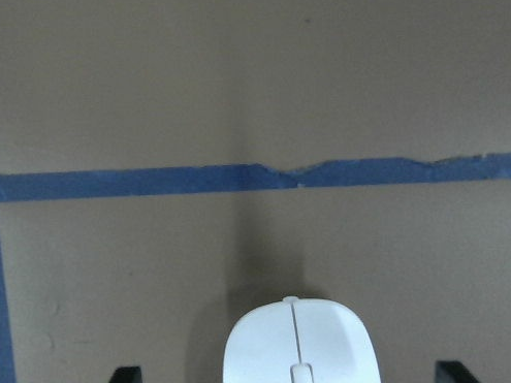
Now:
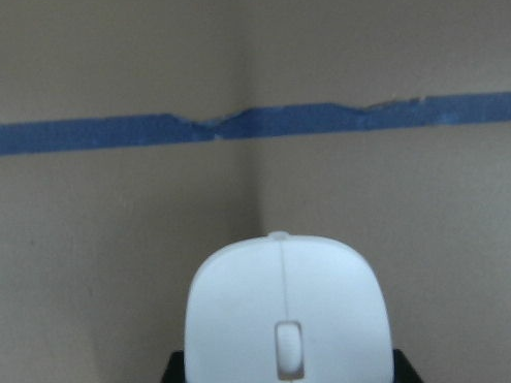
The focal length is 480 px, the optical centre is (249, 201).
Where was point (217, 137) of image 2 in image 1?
[299, 185]
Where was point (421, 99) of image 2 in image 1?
[483, 156]
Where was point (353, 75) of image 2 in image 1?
[422, 134]
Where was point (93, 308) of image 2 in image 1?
[180, 336]
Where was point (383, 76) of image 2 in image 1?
[449, 135]
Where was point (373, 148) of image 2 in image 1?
[439, 198]
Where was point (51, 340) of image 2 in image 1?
[140, 365]
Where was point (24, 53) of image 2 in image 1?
[139, 109]
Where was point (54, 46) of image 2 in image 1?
[164, 104]
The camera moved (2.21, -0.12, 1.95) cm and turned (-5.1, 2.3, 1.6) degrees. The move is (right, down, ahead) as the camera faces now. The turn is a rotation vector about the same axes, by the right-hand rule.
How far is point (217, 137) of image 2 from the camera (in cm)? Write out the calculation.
Match in image 1: (299, 185)
Lens distortion: small
Corrected for the turn = (299, 185) rotated by (5.1, -2.3, -1.6) degrees = (279, 141)
Parallax in x = 279 - 217 = 62 px
Pixels from centre = 279 - 249 = 30 px
Depth = (focal length * move right - pixels from centre * move ahead) / parallax = (480 * 2.21 - 30 * 1.95) / 62 = (1060.8 - 58.5) / 62 = 1002.3 / 62 = 16.2 cm
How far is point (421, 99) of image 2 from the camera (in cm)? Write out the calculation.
Match in image 1: (483, 156)
Lens distortion: small
Corrected for the turn = (483, 156) rotated by (5.1, -2.3, -1.6) degrees = (460, 107)
Parallax in x = 460 - 421 = 39 px
Pixels from centre = 460 - 249 = 211 px
Depth = (focal length * move right - pixels from centre * move ahead) / parallax = (480 * 2.21 - 211 * 1.95) / 39 = (1060.8 - 411.45) / 39 = 649.35 / 39 = 16.7 cm
